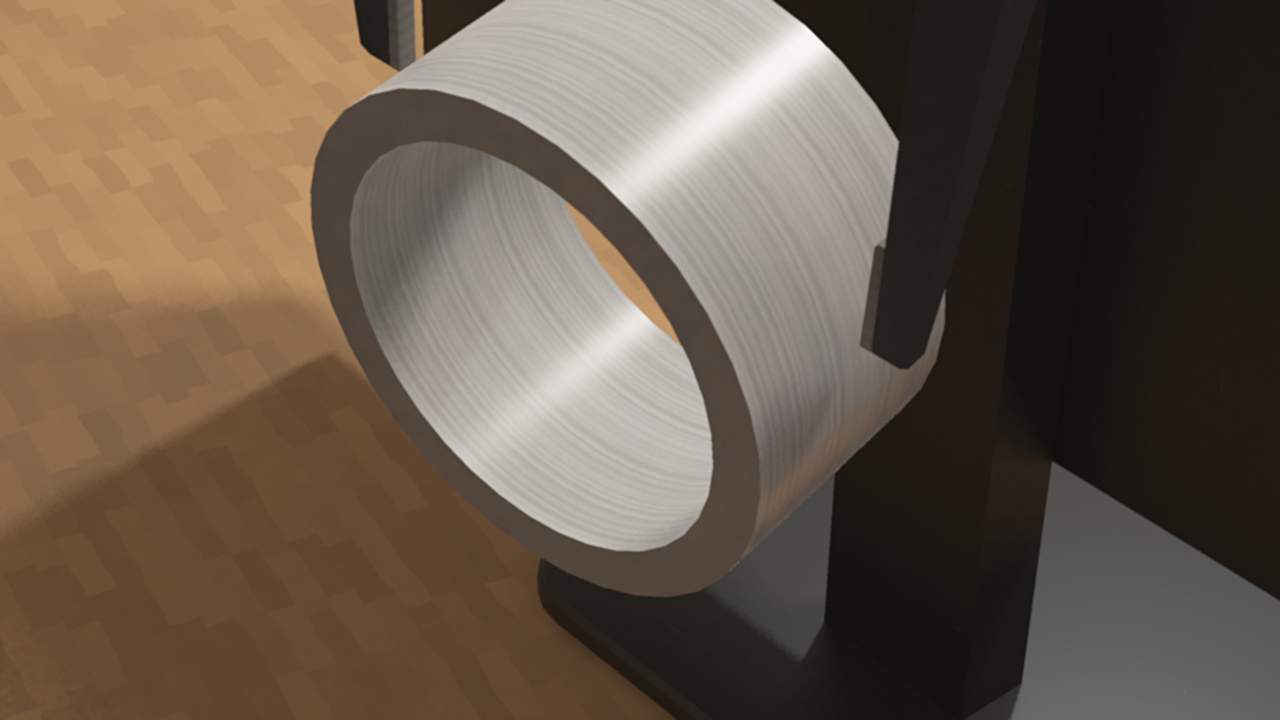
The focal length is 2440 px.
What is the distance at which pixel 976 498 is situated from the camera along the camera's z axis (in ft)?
2.089

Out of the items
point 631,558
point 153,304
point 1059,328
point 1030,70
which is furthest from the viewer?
point 153,304

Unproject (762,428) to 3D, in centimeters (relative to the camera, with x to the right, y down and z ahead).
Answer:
(1.8, 1.0, 35.6)

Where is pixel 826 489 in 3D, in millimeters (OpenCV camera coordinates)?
(58, 41, 764)

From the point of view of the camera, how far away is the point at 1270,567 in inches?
23.66

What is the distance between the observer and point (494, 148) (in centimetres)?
35.8

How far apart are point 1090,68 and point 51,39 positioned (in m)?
0.582

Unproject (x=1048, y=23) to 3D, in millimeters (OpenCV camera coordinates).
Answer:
(93, -77, 557)

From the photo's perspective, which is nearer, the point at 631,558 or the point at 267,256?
the point at 631,558

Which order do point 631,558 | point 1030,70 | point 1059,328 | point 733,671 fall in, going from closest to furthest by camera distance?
point 631,558
point 1030,70
point 1059,328
point 733,671

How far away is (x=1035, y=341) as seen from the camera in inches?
24.19

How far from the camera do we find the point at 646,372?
0.434 meters

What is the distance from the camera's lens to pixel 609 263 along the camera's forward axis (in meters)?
0.891

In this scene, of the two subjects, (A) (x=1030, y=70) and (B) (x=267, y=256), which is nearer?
(A) (x=1030, y=70)

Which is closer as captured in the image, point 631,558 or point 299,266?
point 631,558

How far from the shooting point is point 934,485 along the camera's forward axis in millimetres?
648

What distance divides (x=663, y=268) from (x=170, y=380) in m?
0.506

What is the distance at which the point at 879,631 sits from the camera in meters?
0.692

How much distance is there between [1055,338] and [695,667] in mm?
150

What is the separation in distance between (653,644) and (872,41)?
0.197 metres

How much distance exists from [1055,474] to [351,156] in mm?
431

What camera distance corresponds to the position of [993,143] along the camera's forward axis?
1.913ft

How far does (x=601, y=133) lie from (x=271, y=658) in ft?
1.289
